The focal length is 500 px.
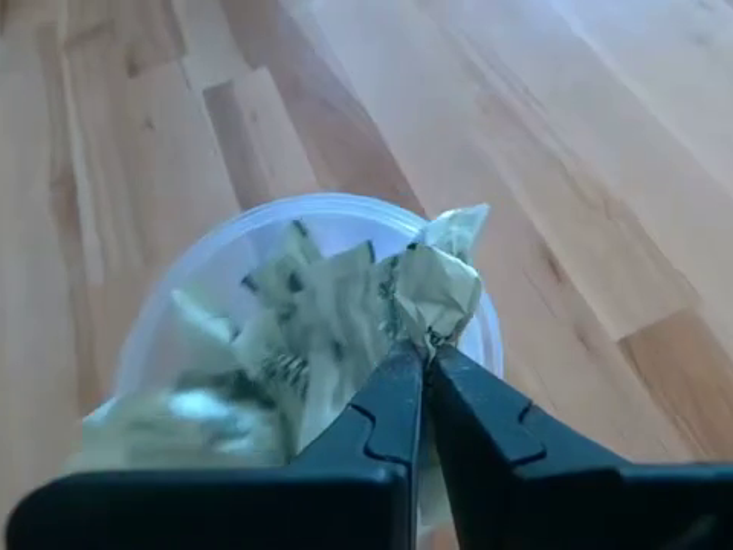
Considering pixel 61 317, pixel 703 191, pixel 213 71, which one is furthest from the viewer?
pixel 213 71

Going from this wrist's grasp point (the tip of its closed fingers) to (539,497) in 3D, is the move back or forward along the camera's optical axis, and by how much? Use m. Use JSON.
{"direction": "back", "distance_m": 0.058}

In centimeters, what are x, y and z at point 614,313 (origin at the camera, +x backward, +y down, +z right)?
(-21.5, 1.7, 11.0)

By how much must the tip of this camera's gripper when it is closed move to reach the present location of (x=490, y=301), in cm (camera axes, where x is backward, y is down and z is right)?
(-11.5, -0.7, 4.3)

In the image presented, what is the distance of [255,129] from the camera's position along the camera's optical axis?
299 millimetres

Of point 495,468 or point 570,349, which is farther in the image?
point 570,349

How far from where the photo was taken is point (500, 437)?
6.5cm

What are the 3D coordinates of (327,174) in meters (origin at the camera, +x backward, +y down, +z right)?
(-0.274, -0.055, -0.021)

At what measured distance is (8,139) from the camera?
33.1cm

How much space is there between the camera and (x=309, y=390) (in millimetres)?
127

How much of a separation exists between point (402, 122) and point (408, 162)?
3.0 centimetres

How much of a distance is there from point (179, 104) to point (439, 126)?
6.63 inches

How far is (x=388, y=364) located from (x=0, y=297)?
0.268m

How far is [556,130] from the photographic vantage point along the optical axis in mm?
266

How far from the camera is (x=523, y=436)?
6.5cm

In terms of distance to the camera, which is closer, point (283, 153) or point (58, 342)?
point (58, 342)

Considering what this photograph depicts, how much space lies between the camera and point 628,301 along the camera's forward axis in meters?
0.217

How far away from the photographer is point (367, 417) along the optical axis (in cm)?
7.1

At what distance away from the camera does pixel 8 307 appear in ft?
0.874

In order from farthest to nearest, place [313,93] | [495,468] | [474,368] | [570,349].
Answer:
[313,93]
[570,349]
[474,368]
[495,468]

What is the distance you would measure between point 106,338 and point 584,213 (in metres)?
0.244

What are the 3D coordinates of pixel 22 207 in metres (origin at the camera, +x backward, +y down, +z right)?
(-0.299, -0.041, -0.205)

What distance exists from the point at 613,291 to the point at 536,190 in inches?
2.52

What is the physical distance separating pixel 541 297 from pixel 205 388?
0.507 ft

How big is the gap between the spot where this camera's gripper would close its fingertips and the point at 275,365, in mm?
45

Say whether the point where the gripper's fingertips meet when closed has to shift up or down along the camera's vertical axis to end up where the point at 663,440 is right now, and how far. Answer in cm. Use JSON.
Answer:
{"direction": "down", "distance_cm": 4.6}
